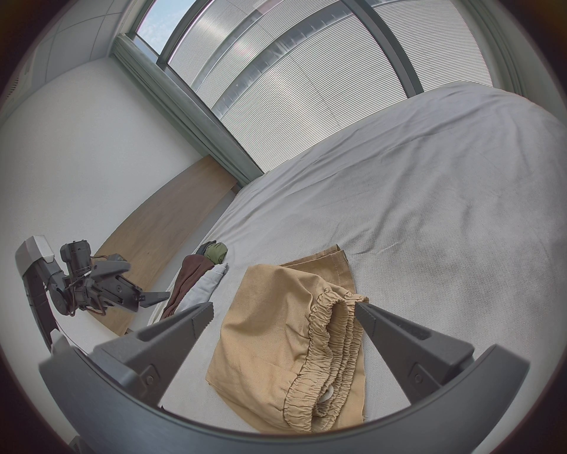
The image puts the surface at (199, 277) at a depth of 47.1 cm.
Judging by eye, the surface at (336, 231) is 27.8 cm from the camera.
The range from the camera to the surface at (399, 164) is 28.2 cm.
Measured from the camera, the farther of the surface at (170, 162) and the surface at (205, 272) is the surface at (170, 162).
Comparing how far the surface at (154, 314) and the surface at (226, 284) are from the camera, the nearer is the surface at (226, 284).
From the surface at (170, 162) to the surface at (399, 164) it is 147.8 cm.
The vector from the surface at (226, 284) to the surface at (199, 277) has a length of 14.0 cm.
